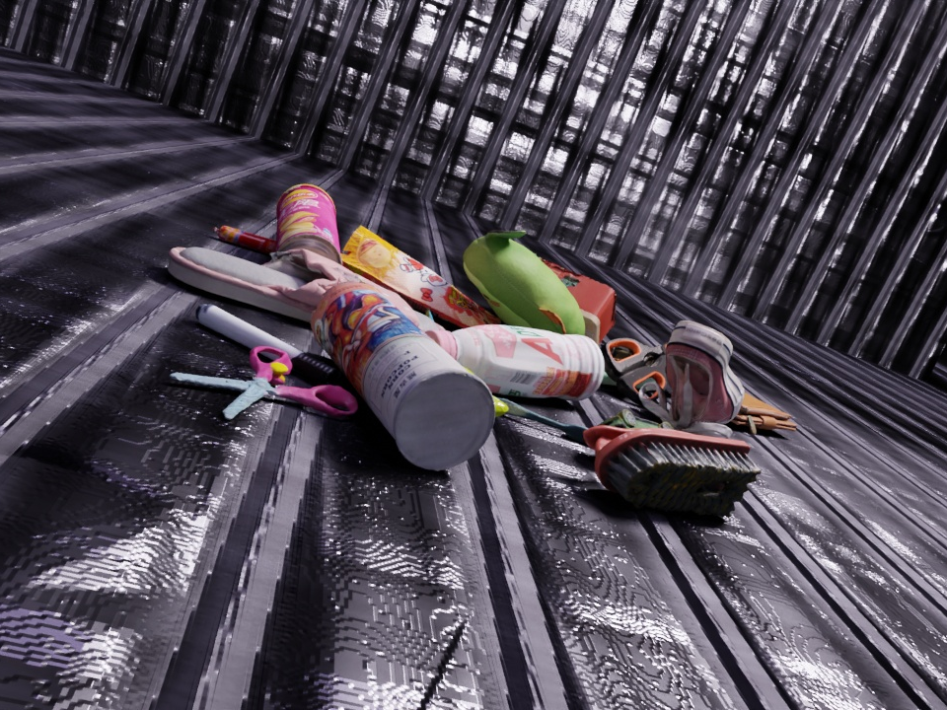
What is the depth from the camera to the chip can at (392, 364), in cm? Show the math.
Edges: (337, 283), (468, 459)
Real size parallel to the image plane ≈ 16.4 cm
Size in the image = sqrt((468 - 337)^2 + (459 - 283)^2) = 219 px
Focal length ≈ 910 px
Distance from the camera = focal length * real size / size in the image = 910 * 16.4 / 219 = 68.1 cm
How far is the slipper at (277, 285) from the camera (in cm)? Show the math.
Edges: (174, 248), (435, 328)
Real size parallel to the image plane ≈ 26.4 cm
Size in the image = sqrt((435 - 174)^2 + (328 - 248)^2) = 273 px
Distance from the camera = focal length * real size / size in the image = 910 * 26.4 / 273 = 88.0 cm
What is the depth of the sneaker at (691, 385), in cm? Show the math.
Edges: (714, 329), (677, 429)
Real size parallel to the image plane ≈ 11.6 cm
Size in the image = sqrt((714 - 677)^2 + (429 - 329)^2) = 107 px
Distance from the camera = focal length * real size / size in the image = 910 * 11.6 / 107 = 98.7 cm
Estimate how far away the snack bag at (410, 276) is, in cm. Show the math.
Edges: (352, 232), (495, 323)
Real size parallel to the image plane ≈ 20.3 cm
Size in the image = sqrt((495 - 352)^2 + (323 - 232)^2) = 169 px
Distance from the camera = focal length * real size / size in the image = 910 * 20.3 / 169 = 109.3 cm
